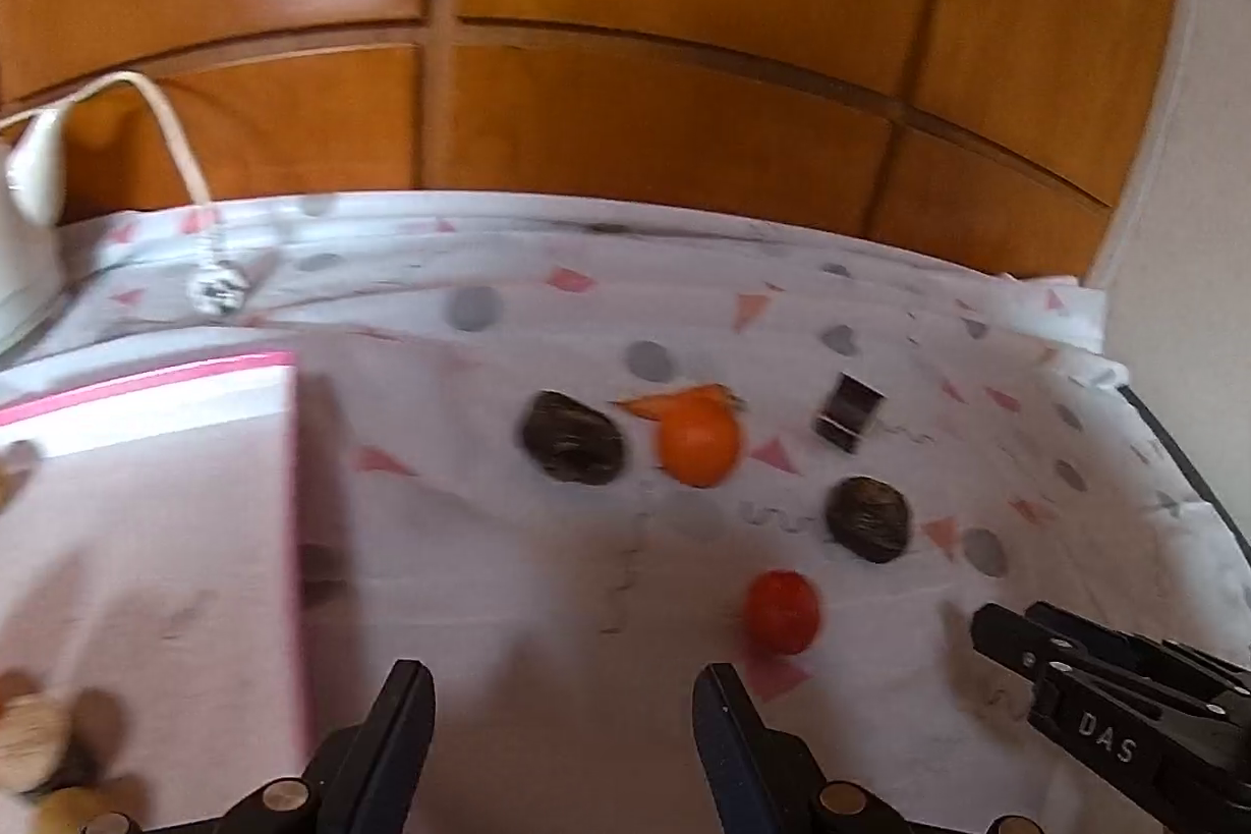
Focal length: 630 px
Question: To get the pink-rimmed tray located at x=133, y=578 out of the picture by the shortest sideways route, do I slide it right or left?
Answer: Left.

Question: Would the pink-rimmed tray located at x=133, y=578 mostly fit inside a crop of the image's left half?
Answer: Yes.

